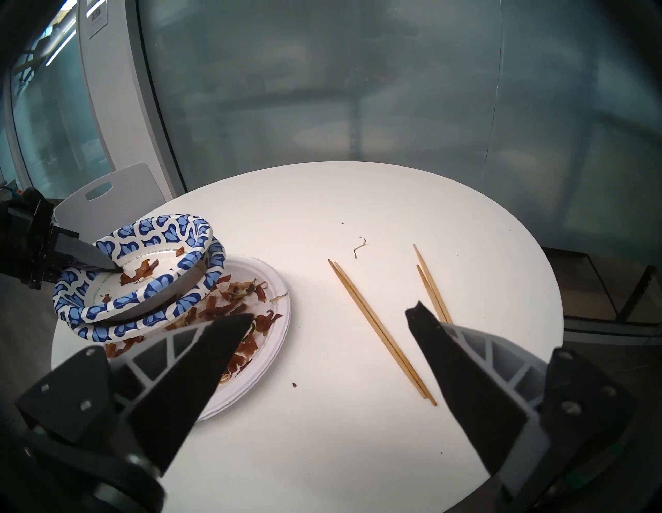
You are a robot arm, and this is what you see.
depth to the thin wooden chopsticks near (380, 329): 293 mm.
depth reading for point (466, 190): 580 mm.
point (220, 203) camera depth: 641 mm.
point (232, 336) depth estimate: 96 mm.
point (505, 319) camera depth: 285 mm.
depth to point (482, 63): 584 mm.
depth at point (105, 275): 272 mm.
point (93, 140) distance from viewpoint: 1545 mm.
